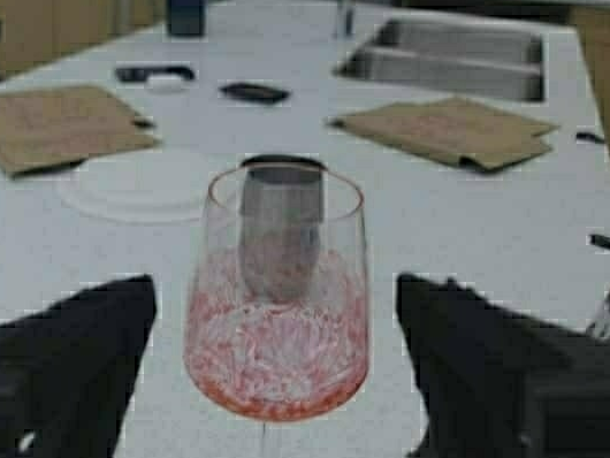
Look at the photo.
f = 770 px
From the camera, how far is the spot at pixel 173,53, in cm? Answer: About 149 centimetres.
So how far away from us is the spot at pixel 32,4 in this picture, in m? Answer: 3.89 metres from the camera.
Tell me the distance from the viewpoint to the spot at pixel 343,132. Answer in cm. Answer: Maybe 108 centimetres.
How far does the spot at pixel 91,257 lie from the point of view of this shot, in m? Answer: Approximately 0.70 metres.
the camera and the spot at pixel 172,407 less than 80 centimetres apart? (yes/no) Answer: yes
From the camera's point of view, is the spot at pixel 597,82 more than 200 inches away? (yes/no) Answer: no
